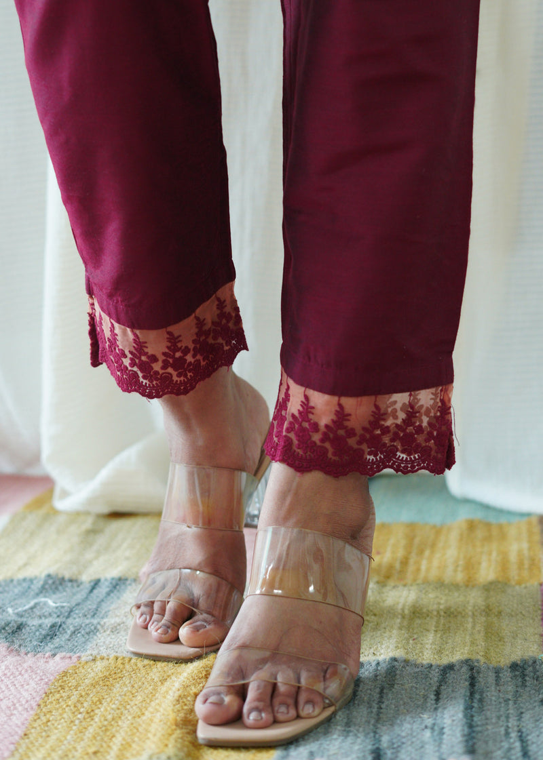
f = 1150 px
The lace trim located at [361, 431] and the spot at [201, 533] differ in depth, and the closer of them is the lace trim located at [361, 431].
The distance separating the spot at [432, 384] and the transparent strap sandal located at [288, 583] is roughly 188 mm.
The camera's distance to the spot at [328, 483] comes out to 887 mm.
From where the picture was taken, the transparent strap sandal located at [288, 583] is about 879 mm away.
The distance between the lens and the spot at [432, 384] is 859 mm.
The photo places the spot at [196, 241] at a depth of 924 mm.
Measured point to point, the lace trim located at [361, 431] and the spot at [328, 483] are 58 mm apart.
The estimated distance from the spot at [196, 241] to the spot at [201, 533] is 253 mm.
